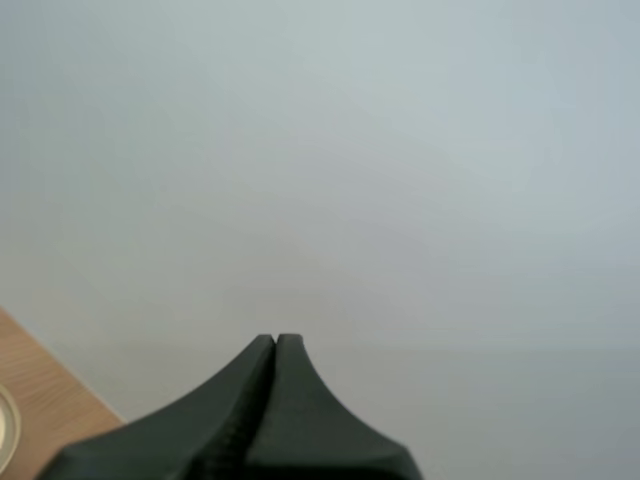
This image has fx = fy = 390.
If you measured from the camera, would pixel (507, 240) or pixel (57, 27) be closer? -> pixel (507, 240)
If you measured from the camera, would pixel (208, 393) or pixel (265, 274) be closer? -> pixel (208, 393)
If you measured from the camera, would pixel (292, 385) or pixel (123, 229) be closer? -> pixel (292, 385)
